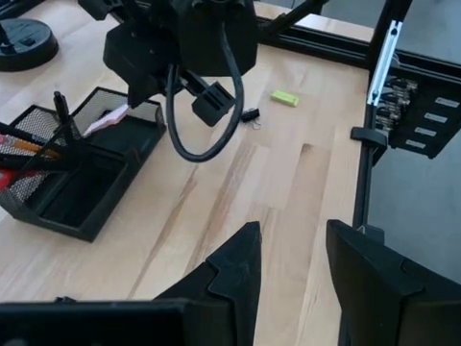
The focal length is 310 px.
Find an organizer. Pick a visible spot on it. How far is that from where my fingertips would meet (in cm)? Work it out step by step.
Where the fingertips would meet: at (291, 230), depth ≈ 11.0 cm
Organizer: at (64, 201), depth ≈ 38.9 cm
Ahead = object depth - fingertip depth = 38.9 - 11.0 = 27.9 cm
Right of the fingertips ≈ -26.0 cm
Down from the fingertips ≈ 1.2 cm
Total distance = √(ahead² + right² + down²) = √(27.9² + (-26.0)² + 1.2²) = 38.2 cm
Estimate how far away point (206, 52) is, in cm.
22.8
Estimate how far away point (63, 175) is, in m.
0.390
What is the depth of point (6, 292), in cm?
32.9
